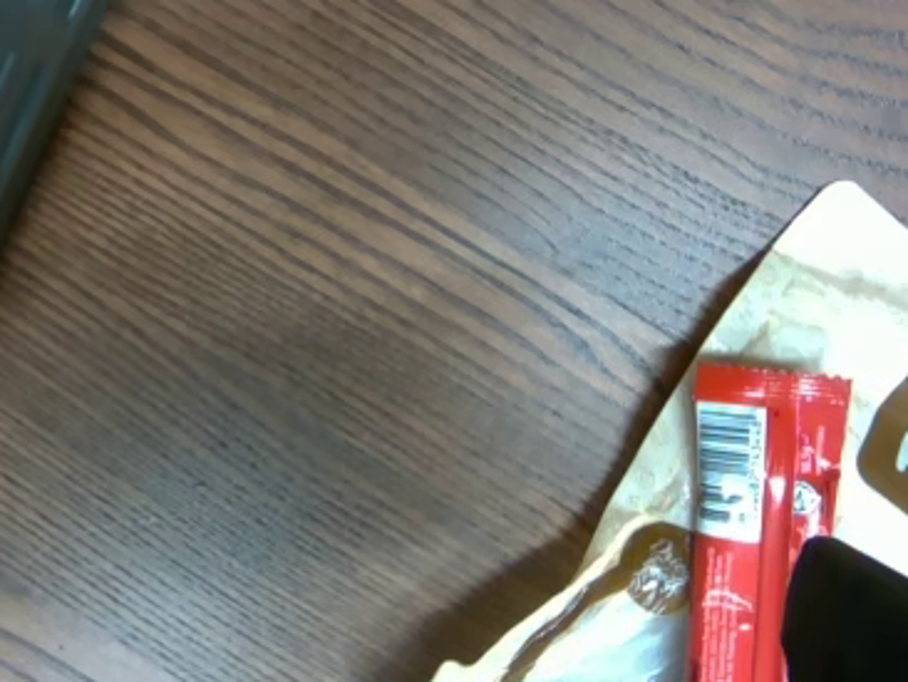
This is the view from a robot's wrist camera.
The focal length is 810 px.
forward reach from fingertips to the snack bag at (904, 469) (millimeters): 87
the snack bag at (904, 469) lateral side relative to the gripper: right
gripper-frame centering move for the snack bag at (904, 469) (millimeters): right by 136, down by 51
